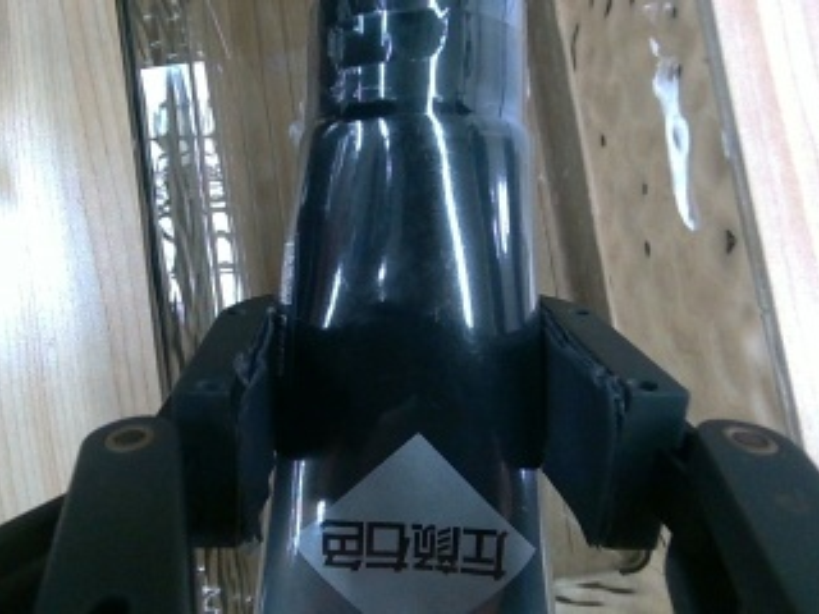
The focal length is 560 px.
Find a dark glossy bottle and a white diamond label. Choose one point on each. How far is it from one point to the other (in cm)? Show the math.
Dark glossy bottle: pixel (410, 415), depth ≈ 8.2 cm
White diamond label: pixel (413, 548), depth ≈ 8.1 cm
Offset in the image plane ≈ 1.9 cm
Depth offset = 8.2 - 8.1 = 0.1 cm
Straight-line distance = √(offset in the image plane² + depth offset²) = √(1.9² + 0.1²) = 1.9 cm
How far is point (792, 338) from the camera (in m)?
0.217
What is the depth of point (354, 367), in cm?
8.4
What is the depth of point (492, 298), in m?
0.084
